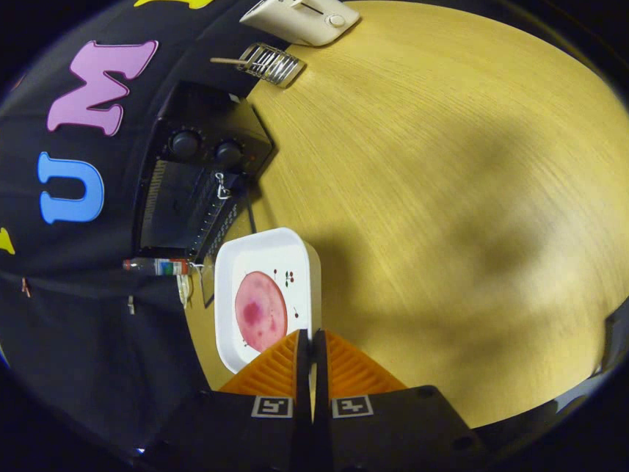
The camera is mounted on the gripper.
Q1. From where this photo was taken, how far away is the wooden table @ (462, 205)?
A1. About 6 in

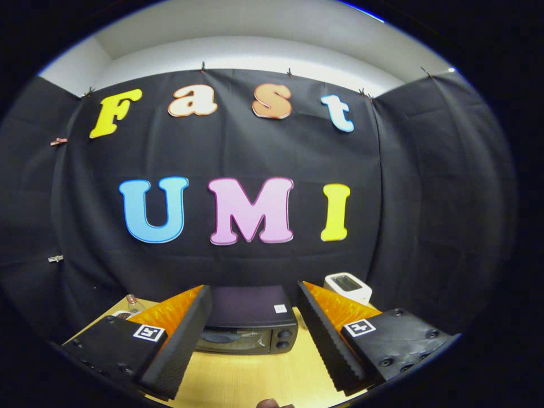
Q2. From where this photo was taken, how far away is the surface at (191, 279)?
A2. About 27 in

